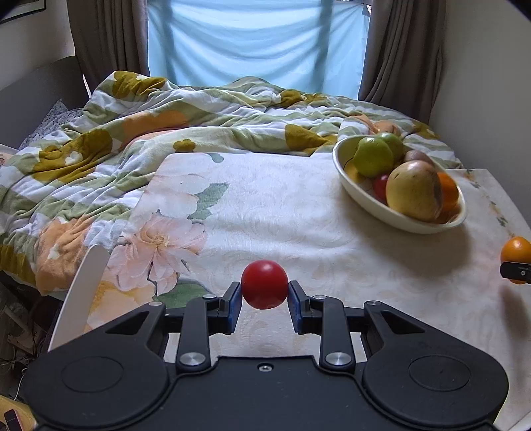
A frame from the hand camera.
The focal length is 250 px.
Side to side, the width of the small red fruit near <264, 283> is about 2.7 cm.
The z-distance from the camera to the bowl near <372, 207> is 23.3 cm.
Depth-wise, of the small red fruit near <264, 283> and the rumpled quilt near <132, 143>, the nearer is the small red fruit.
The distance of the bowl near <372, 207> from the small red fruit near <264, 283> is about 15.5 cm.
